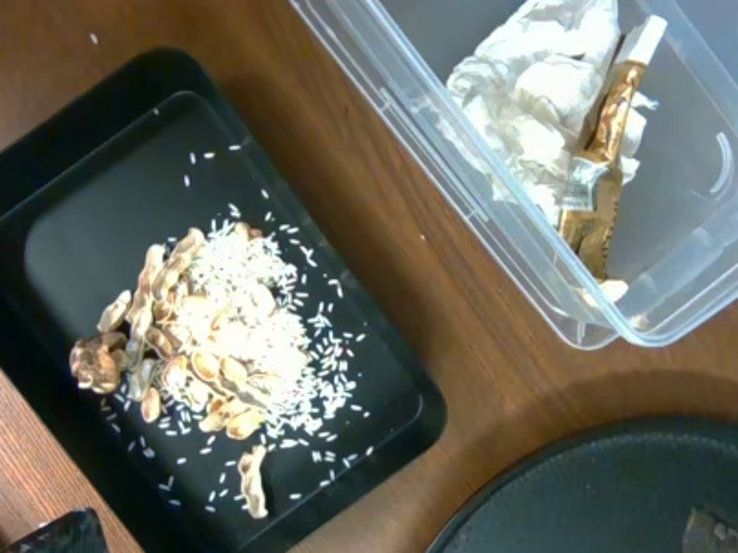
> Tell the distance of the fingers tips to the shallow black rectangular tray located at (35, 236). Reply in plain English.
I estimate 35.4 cm.
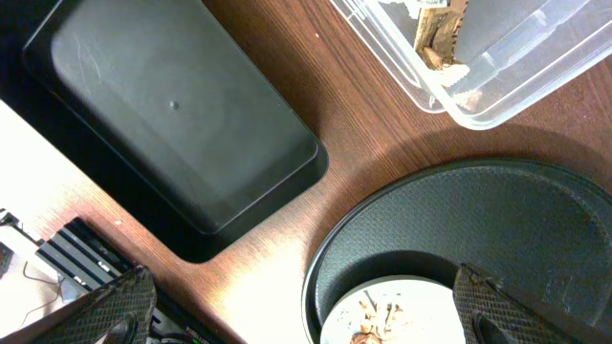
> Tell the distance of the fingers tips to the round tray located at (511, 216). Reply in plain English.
I estimate 31.3 cm.
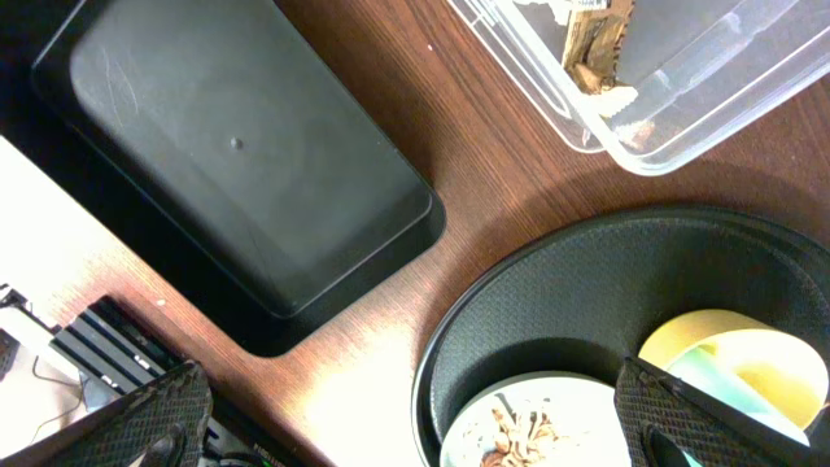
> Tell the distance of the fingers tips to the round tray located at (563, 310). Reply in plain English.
I estimate 26.5 cm.
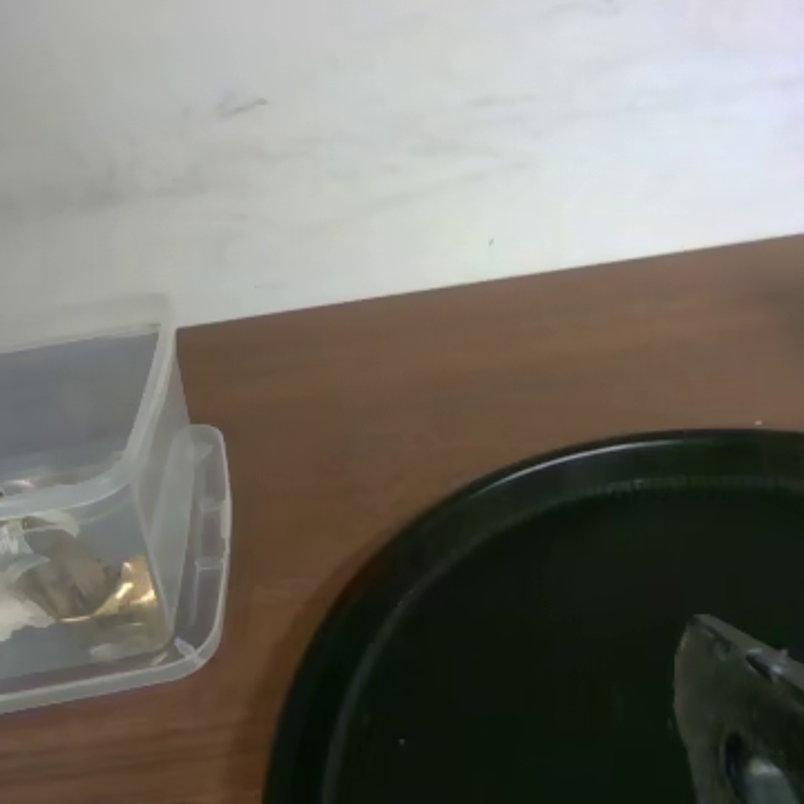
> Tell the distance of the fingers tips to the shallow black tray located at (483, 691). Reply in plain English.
I estimate 20.8 cm.
